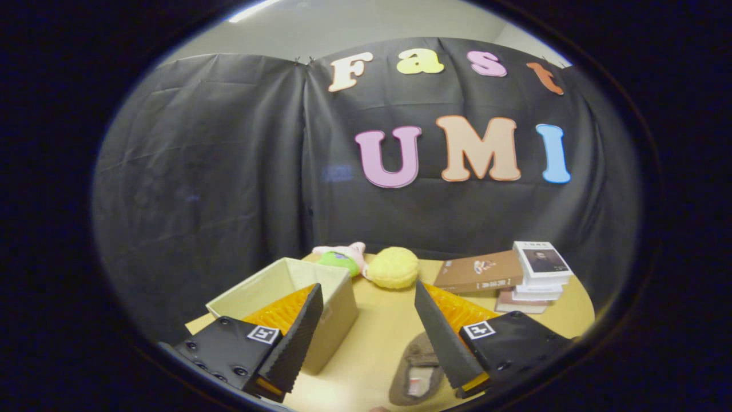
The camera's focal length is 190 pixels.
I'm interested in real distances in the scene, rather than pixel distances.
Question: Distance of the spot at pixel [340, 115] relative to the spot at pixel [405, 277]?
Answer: 950 mm

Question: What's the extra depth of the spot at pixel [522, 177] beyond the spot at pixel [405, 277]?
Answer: 92 mm

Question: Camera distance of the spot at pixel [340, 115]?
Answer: 893 mm

